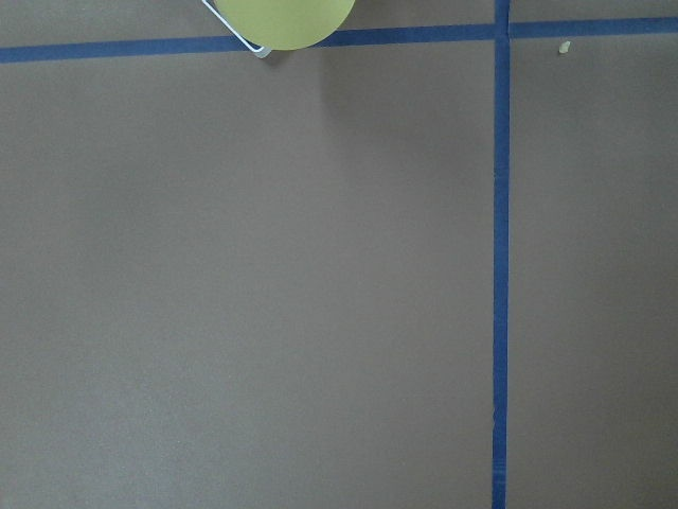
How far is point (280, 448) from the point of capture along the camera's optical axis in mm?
359

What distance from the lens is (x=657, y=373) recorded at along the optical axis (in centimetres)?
34.0

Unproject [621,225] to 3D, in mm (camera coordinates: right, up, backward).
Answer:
(188, 21, -329)

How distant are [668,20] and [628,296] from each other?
0.589 feet

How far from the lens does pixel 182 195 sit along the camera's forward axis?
340 mm

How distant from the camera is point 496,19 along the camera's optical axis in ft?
1.04

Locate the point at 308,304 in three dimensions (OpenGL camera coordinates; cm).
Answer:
(-2.1, -3.3, -34.5)

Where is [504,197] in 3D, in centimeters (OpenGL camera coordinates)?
(11.1, 4.0, -33.0)

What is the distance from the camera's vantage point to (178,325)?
1.153 ft

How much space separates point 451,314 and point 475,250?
4.7 centimetres

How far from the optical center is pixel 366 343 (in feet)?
1.14

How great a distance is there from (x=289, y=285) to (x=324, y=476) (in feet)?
0.47

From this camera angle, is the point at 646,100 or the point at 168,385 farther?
the point at 168,385

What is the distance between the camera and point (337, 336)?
1.139 feet

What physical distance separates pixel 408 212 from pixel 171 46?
19.4 cm

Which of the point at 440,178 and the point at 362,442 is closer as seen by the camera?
the point at 440,178

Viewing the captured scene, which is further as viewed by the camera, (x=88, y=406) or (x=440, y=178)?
(x=88, y=406)

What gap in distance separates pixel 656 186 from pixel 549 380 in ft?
0.49

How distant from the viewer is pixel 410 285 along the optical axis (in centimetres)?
34.0

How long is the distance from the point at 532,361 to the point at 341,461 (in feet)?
0.50

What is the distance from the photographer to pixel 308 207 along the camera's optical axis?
13.27 inches
